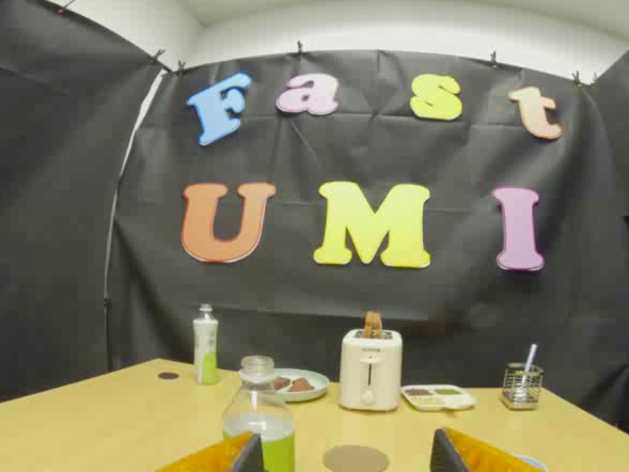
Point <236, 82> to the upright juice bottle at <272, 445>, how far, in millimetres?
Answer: about 1374 millimetres
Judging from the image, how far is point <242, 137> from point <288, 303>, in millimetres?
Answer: about 681 millimetres
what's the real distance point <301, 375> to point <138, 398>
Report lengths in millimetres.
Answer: about 427 millimetres
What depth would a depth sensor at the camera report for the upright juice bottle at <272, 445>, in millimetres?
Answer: about 205 millimetres
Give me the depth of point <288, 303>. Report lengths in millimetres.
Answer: about 972 millimetres
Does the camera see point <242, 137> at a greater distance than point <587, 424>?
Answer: yes
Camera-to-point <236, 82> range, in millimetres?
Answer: about 1216 millimetres
